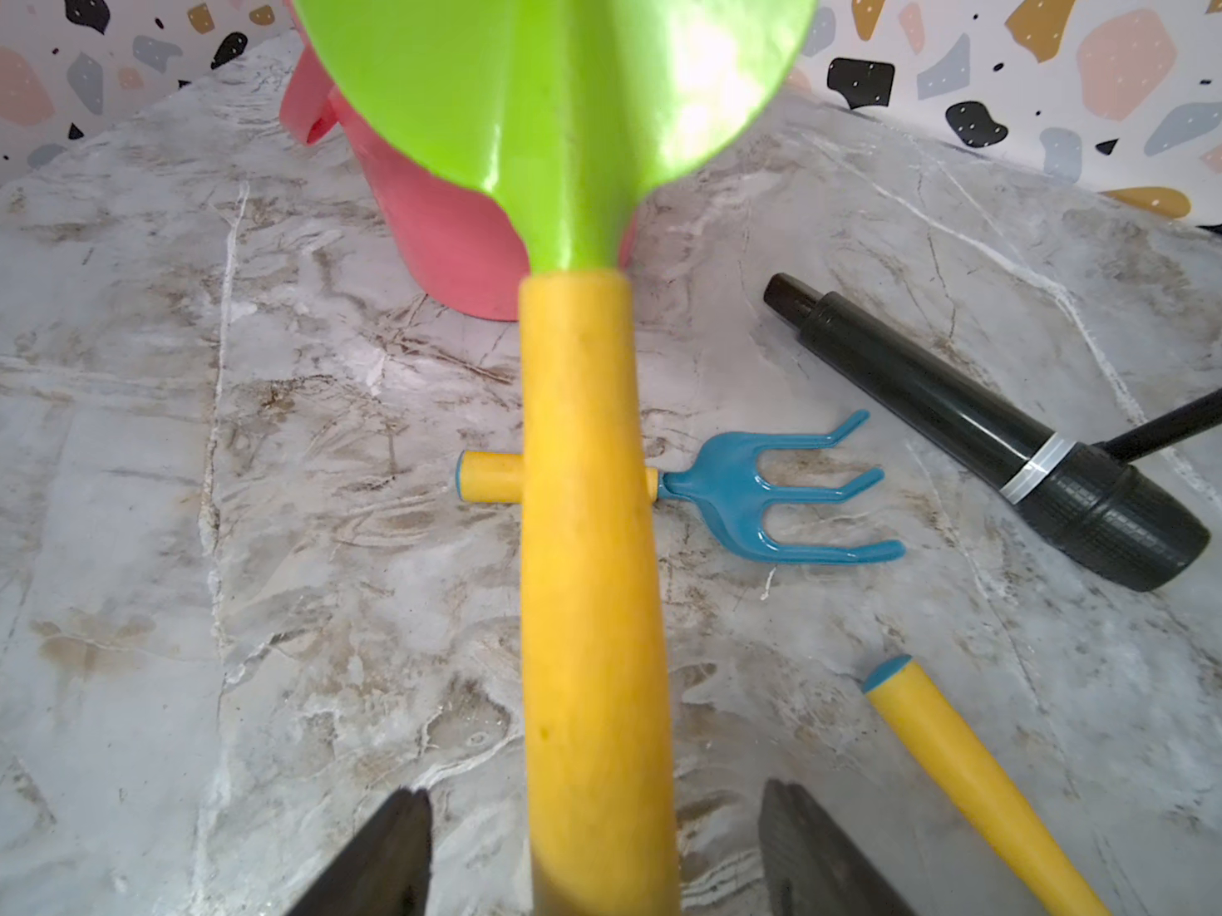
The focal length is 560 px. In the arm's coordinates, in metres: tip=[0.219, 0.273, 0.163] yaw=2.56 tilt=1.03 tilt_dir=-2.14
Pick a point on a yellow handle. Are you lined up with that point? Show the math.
Yellow handle: at (908, 697)
Where the gripper would land, going straight down: (614, 849)
Offset right in the picture: about 0.119 m
Offset up in the picture: about 0.050 m
Picture right, in the arm's axes = (cos(yaw), sin(yaw)) = (cos(2.56), sin(2.56)) = (-0.836, 0.549)
Picture up, in the arm's axes = (-sin(yaw), cos(yaw)) = (-0.549, -0.836)
Move = offset right * picture right + offset up * picture up = 0.119 * (-0.836, 0.549) + 0.050 * (-0.549, -0.836) = (-0.127, 0.024) m
Goal = tip + move = (0.219, 0.273) + (-0.127, 0.024) = (0.092, 0.297) m
Distance to move = sqrt((-0.127)^2 + 0.024^2) = 0.129 m
Lined up (within 0.02 m)? 0.129 >= 0.02, so no
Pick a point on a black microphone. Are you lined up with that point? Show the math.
Black microphone: at (1086, 500)
Where the gripper would land, going straight down: (614, 849)
Offset right in the picture: about 0.214 m
Offset up in the picture: about 0.126 m
Picture right, in the arm's axes = (cos(yaw), sin(yaw)) = (cos(2.56), sin(2.56)) = (-0.836, 0.549)
Picture up, in the arm's axes = (-sin(yaw), cos(yaw)) = (-0.549, -0.836)
Move = offset right * picture right + offset up * picture up = 0.214 * (-0.836, 0.549) + 0.126 * (-0.549, -0.836) = (-0.248, 0.012) m
Goal = tip + move = (0.219, 0.273) + (-0.248, 0.012) = (-0.029, 0.285) m
Distance to move = sqrt((-0.248)^2 + 0.012^2) = 0.248 m
Lined up (within 0.02 m)? 0.248 >= 0.02, so no
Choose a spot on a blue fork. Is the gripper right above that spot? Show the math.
Blue fork: at (725, 486)
Where the gripper would land, going straight down: (614, 849)
Offset right in the picture: about 0.059 m
Offset up in the picture: about 0.151 m
Picture right, in the arm's axes = (cos(yaw), sin(yaw)) = (cos(2.56), sin(2.56)) = (-0.836, 0.549)
Picture up, in the arm's axes = (-sin(yaw), cos(yaw)) = (-0.549, -0.836)
Move = offset right * picture right + offset up * picture up = 0.059 * (-0.836, 0.549) + 0.151 * (-0.549, -0.836) = (-0.132, -0.094) m
Goal = tip + move = (0.219, 0.273) + (-0.132, -0.094) = (0.087, 0.179) m
Distance to move = sqrt((-0.132)^2 + (-0.094)^2) = 0.162 m
Lined up (within 0.02 m)? 0.162 >= 0.02, so no
